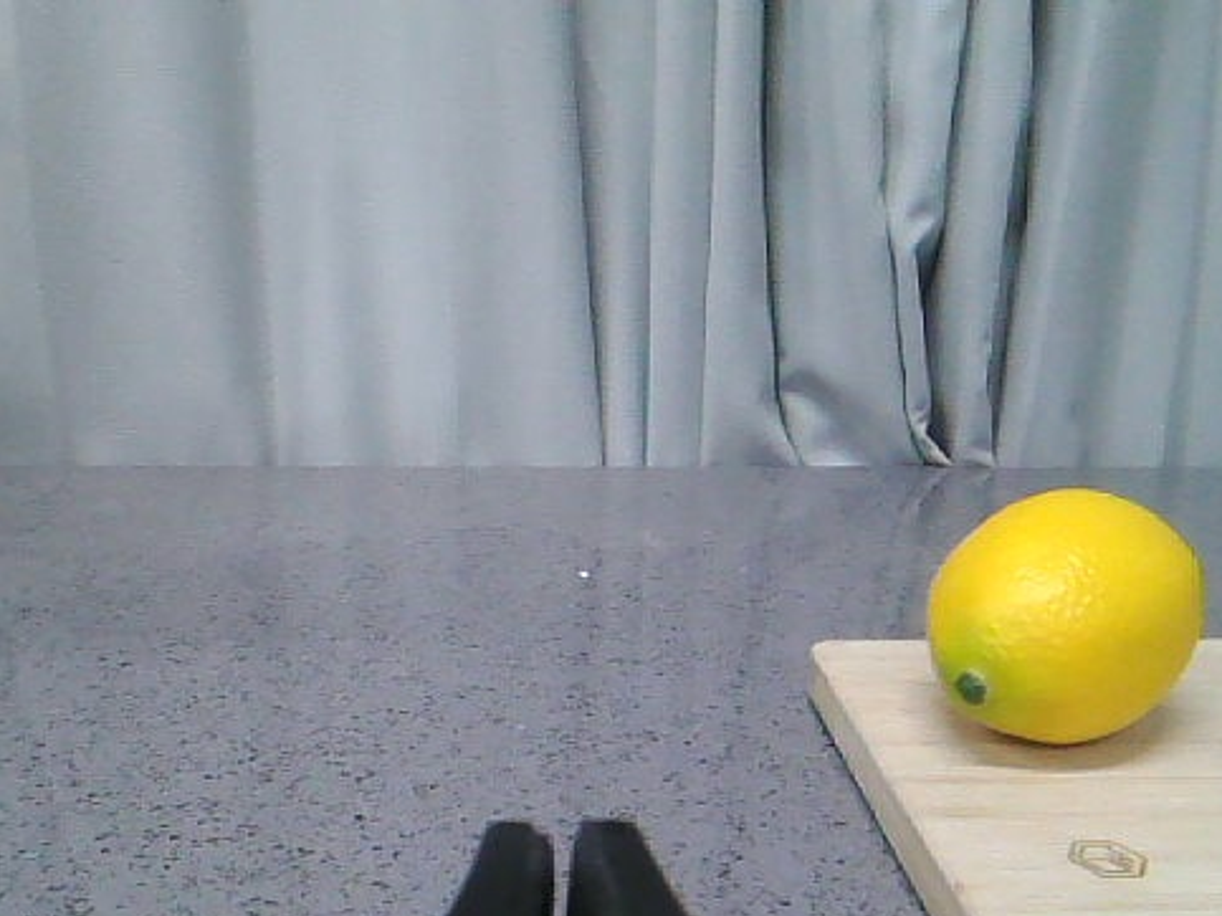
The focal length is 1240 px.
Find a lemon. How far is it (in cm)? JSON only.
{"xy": [1063, 608], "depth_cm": 32.4}
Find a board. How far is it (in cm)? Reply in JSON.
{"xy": [1149, 897], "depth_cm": 28.2}
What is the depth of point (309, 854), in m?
0.330
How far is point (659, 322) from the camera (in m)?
0.719
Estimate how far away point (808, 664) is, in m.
0.455
